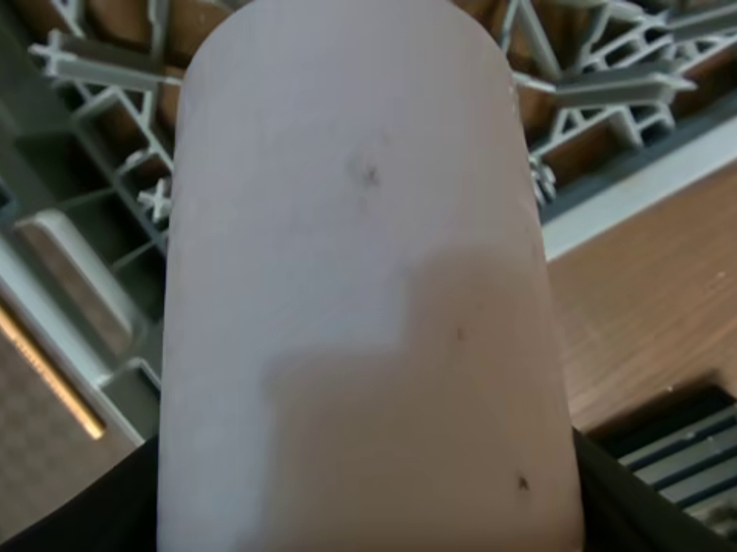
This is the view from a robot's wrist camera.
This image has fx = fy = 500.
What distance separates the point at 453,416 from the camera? 0.065 meters
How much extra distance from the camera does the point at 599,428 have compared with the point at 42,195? 0.114 meters
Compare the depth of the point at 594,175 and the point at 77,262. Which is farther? the point at 594,175
